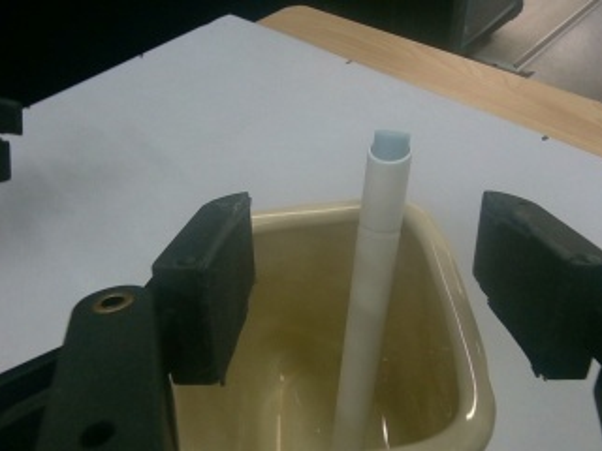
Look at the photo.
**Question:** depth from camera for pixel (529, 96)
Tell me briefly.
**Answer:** About 0.361 metres.

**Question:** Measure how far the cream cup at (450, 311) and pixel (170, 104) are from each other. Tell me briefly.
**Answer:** Just about 0.359 metres.

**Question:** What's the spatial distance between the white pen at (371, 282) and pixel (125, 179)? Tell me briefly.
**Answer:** Around 0.263 metres, point to point.

